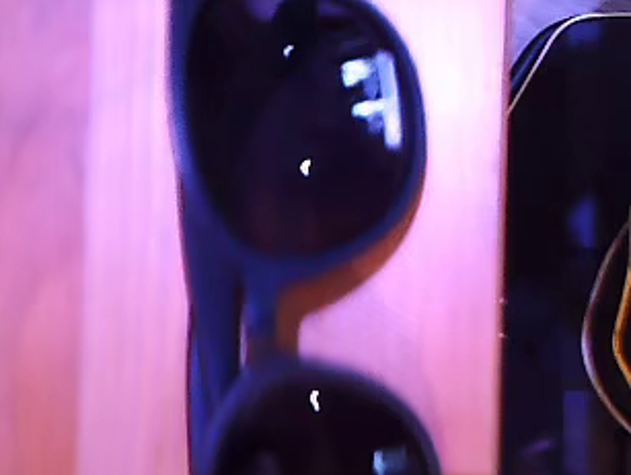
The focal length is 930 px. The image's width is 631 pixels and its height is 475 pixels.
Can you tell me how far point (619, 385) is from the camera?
76.1 cm

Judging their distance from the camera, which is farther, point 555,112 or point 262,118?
point 555,112

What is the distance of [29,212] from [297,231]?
6.0 cm

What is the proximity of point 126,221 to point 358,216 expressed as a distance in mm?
51

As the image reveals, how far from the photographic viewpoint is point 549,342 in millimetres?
777

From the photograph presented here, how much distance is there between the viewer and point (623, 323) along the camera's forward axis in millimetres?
761

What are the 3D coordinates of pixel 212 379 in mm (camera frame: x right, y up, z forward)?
(-21, -29, 189)

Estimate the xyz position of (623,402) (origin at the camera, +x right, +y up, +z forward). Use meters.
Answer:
(0.257, -0.137, 0.759)

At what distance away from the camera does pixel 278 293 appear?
18.1 centimetres

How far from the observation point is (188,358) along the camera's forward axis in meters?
0.192

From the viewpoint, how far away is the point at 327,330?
189 mm

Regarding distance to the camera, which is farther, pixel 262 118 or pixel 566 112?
pixel 566 112

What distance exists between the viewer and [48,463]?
19.4cm

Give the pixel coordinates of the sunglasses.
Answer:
(301, 128)

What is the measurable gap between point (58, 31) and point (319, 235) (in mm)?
72

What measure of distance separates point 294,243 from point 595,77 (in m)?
0.669

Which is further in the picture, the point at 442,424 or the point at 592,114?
the point at 592,114

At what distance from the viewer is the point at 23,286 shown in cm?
19.7
